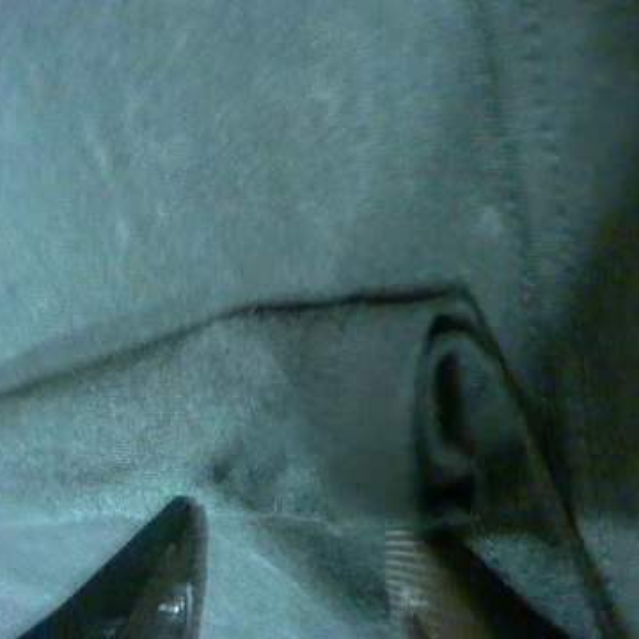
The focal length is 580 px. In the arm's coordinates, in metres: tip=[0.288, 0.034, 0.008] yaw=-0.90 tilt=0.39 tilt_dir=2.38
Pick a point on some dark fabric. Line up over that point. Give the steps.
Dark fabric: pixel (128, 228)
Going straight down, the gripper lands at: (317, 484)
Error right in the image ≈ -0.037 m
Error up in the image ≈ 0.041 m
Image right, in the arm's axes = (cos(yaw), sin(yaw)) = (cos(-0.90), sin(-0.90)) = (0.622, -0.783)
Image up, in the arm's axes = (-sin(yaw), cos(yaw)) = (0.783, 0.622)
Move = error right * image right + error up * image up = -0.037 * (0.622, -0.783) + 0.041 * (0.783, 0.622) = (0.009, 0.054) m
New position = tip + move = (0.288, 0.034) + (0.009, 0.054) = (0.297, 0.088) m
Length of the move = sqrt(0.009^2 + 0.054^2) = 0.055 m
Lined up already (within 0.02 m)? 0.055 >= 0.02, so no
